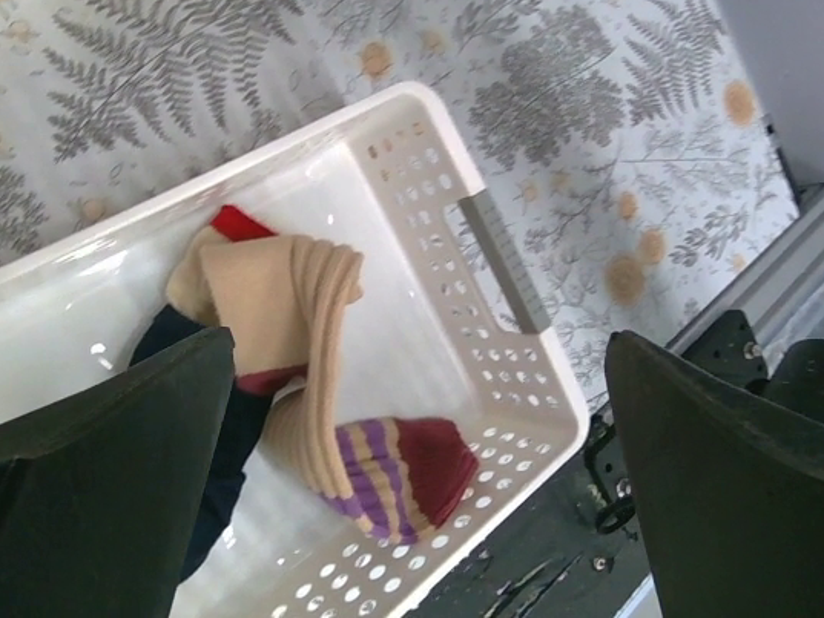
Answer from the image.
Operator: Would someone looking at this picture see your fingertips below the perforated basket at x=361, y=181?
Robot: yes
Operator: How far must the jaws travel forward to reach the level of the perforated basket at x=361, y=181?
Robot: approximately 19.9 cm
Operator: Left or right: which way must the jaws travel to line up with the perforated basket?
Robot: left
